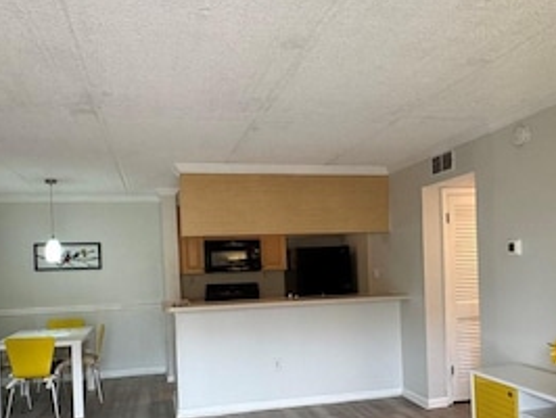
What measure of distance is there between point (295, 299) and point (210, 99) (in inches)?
100

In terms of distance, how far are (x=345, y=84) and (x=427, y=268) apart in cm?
254

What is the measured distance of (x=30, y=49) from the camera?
2548mm

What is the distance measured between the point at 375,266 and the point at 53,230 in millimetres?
4361

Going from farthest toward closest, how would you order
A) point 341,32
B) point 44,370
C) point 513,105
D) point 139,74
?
point 44,370 → point 513,105 → point 139,74 → point 341,32

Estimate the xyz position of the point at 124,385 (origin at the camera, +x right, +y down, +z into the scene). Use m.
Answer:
(-1.95, 2.31, 6.77)

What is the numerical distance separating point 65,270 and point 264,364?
3.55 m

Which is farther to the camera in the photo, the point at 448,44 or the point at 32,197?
the point at 32,197

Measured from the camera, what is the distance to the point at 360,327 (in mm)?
5484

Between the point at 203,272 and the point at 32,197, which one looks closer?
the point at 203,272

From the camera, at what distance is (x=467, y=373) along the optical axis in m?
5.09

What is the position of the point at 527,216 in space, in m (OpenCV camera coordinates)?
(1.72, 0.07, 3.62)

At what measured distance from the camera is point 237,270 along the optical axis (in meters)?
6.24

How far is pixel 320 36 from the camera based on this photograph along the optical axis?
2.47m

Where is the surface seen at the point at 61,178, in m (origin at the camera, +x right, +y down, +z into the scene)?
(-2.34, -0.27, 6.10)

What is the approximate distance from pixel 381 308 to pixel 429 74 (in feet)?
10.4

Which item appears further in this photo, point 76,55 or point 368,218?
point 368,218

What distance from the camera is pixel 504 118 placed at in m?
3.80

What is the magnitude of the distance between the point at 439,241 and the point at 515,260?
1.33 m

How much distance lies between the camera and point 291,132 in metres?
4.17

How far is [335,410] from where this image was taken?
5021 mm

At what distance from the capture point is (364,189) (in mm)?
5748

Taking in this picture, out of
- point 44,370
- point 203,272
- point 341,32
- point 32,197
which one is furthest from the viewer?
point 32,197
